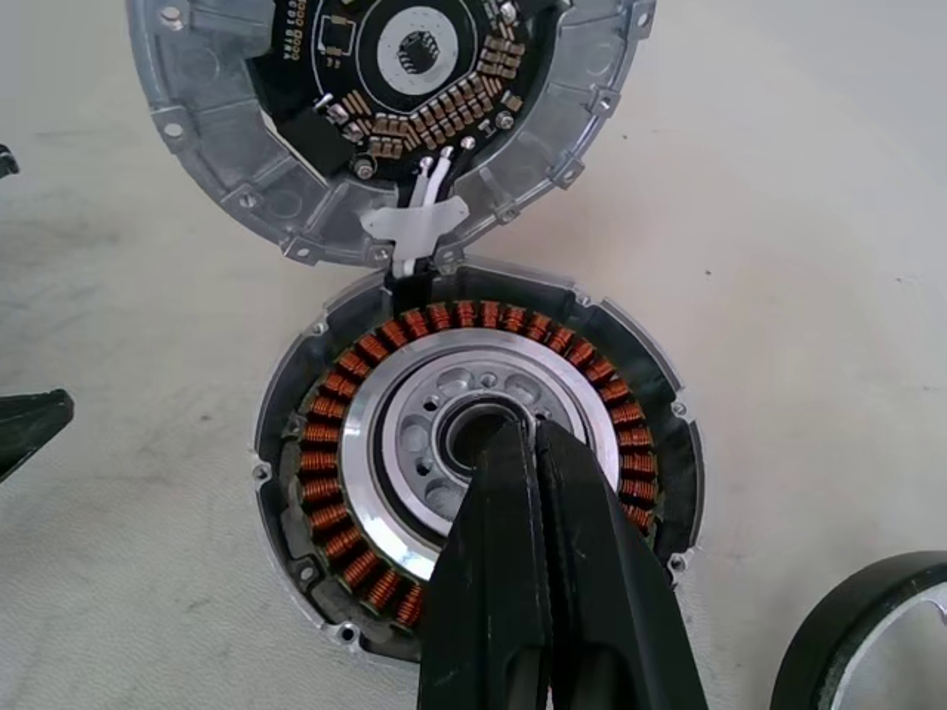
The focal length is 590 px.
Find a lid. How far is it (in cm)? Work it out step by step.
Pixel: (366, 132)
Opposite edges: (163, 137), (594, 137)
Apparent size = 594 - 163 = 431 px
Real size ≈ 8.7 cm
Depth = focal length * real size / apparent size = 590 * 8.7 / 431 = 11.9 cm
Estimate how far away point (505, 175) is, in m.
0.13
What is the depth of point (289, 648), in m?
0.12
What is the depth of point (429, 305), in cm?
14.2
